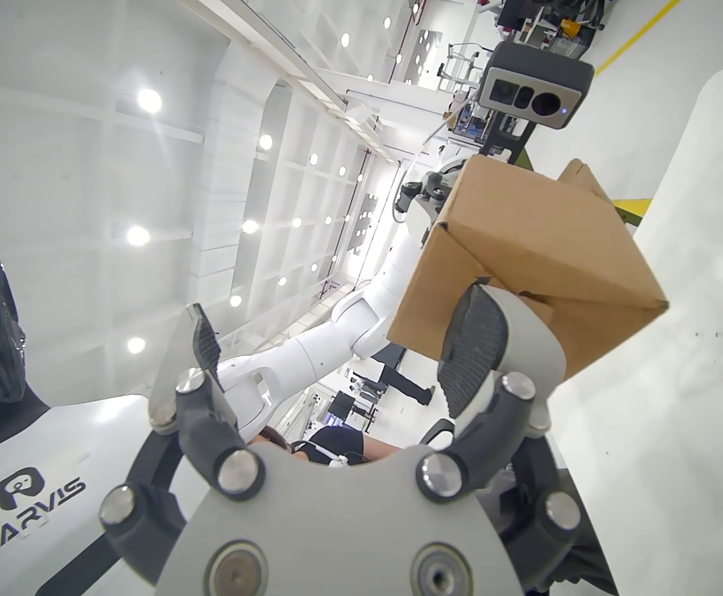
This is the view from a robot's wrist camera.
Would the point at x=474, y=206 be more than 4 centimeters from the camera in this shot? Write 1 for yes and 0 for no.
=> 1
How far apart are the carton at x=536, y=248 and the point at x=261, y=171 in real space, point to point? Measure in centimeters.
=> 500.6 centimeters
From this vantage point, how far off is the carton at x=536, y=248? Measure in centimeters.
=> 9.5 centimeters
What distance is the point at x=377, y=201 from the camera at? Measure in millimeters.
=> 6664 millimeters
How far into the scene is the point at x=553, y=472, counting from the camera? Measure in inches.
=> 2.7 inches
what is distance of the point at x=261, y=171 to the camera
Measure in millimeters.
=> 4466 millimeters
